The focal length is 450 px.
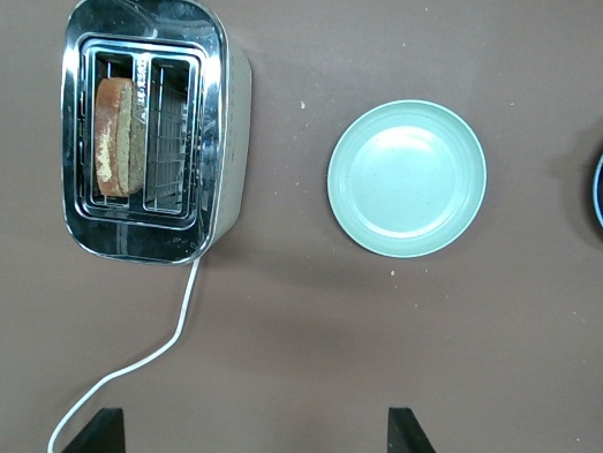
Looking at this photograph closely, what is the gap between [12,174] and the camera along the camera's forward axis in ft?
1.982

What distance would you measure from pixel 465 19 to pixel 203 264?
460 millimetres

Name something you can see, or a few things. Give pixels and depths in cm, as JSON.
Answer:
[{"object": "toaster", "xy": [151, 128], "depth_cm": 43.0}]

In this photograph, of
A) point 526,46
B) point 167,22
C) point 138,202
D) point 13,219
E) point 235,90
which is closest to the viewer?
point 167,22

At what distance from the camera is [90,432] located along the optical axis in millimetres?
125

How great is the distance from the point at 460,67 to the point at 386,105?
109 mm

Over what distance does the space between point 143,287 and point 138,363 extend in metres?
0.117

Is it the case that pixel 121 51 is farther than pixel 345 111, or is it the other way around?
pixel 345 111

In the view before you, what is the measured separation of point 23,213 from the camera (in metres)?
0.613

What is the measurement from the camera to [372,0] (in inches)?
22.09

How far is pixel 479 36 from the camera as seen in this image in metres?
0.565

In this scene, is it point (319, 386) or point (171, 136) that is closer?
point (171, 136)

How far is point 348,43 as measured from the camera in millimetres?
570

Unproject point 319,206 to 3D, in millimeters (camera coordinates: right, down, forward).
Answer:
(24, -26, 604)

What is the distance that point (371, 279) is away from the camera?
2.030 ft

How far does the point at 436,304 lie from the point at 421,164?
196 mm

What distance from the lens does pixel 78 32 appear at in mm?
396

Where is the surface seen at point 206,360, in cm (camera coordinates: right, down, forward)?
(-13.9, 19.7, 64.4)
